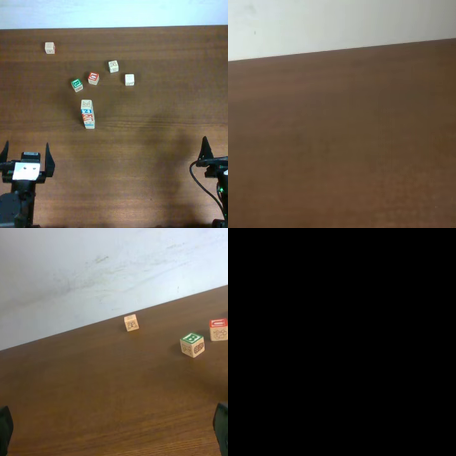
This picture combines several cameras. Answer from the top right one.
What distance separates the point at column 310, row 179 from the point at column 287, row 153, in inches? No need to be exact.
approx. 2 inches
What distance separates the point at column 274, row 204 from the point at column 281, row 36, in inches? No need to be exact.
approx. 15 inches
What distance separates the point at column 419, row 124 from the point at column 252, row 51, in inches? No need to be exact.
approx. 14 inches
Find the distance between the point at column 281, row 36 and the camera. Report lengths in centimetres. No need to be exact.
approx. 60 centimetres
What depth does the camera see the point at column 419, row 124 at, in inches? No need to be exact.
approx. 16 inches
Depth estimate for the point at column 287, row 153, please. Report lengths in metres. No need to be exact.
approx. 0.38 metres
